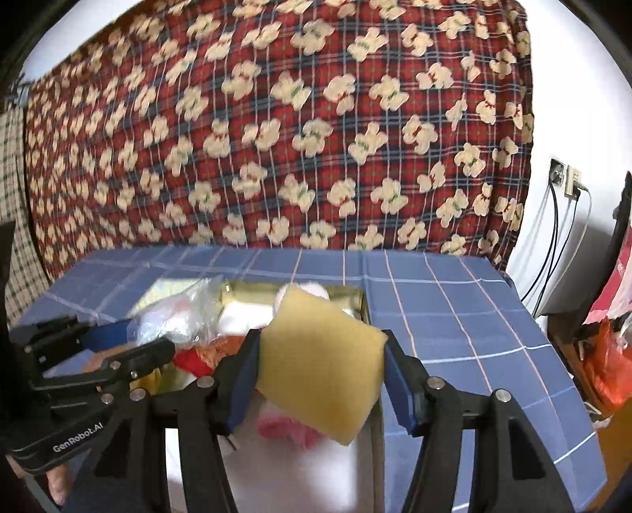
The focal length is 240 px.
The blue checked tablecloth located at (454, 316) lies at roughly 33 centimetres from the camera.
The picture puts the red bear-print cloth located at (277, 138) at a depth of 39 centimetres.
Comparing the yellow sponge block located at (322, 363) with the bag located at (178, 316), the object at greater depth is the bag.
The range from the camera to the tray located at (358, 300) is 31 centimetres.
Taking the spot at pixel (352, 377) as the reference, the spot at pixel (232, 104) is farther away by 25 centimetres.
